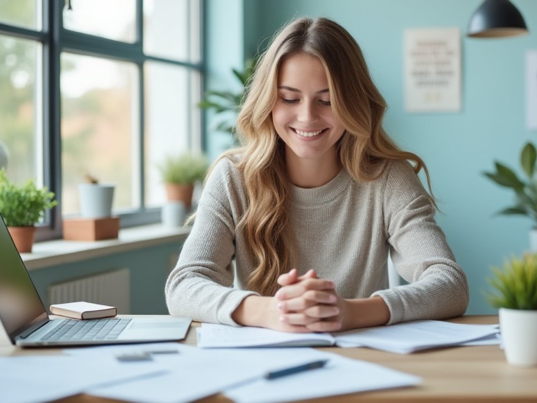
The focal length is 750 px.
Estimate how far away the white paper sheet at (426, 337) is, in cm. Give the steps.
Endpoints: (340, 346), (496, 325)
Actual size ≈ 28.6 cm
Apparent size = √((496 − 340)² + (346 − 325)²) = 157 px
Depth = focal length × actual size ÷ apparent size = 750 × 28.6 ÷ 157 = 136.6 cm
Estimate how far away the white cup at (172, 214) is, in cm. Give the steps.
Endpoints: (174, 201), (174, 227)
Actual size ≈ 14.0 cm
Apparent size = 227 − 201 = 26 px
Depth = focal length × actual size ÷ apparent size = 750 × 14.0 ÷ 26 = 403.8 cm
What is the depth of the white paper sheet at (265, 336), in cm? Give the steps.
Endpoints: (196, 336), (332, 336)
Actual size ≈ 24.1 cm
Apparent size = 332 − 196 = 136 px
Depth = focal length × actual size ÷ apparent size = 750 × 24.1 ÷ 136 = 132.9 cm
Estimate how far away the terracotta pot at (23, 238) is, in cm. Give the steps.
Endpoints: (7, 229), (35, 229)
Actual size ≈ 10.2 cm
Apparent size = 35 − 7 = 28 px
Depth = focal length × actual size ÷ apparent size = 750 × 10.2 ÷ 28 = 273.2 cm
